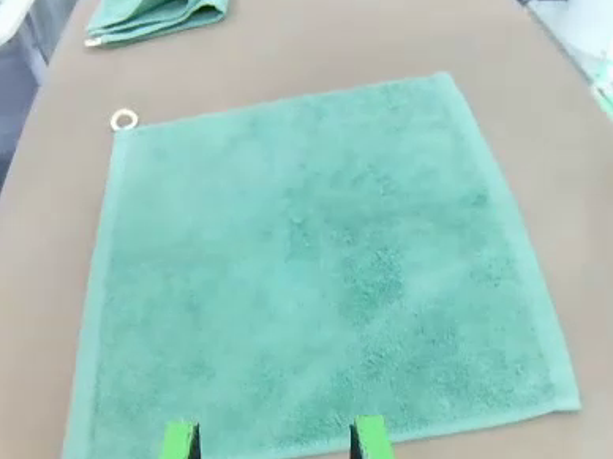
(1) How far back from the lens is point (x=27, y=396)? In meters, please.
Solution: 0.372
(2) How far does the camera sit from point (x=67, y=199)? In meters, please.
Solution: 0.503
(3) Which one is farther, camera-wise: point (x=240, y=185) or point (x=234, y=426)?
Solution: point (x=240, y=185)
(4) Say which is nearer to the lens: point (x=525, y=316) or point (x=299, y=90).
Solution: point (x=525, y=316)
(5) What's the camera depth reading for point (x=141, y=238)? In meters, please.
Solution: 0.454
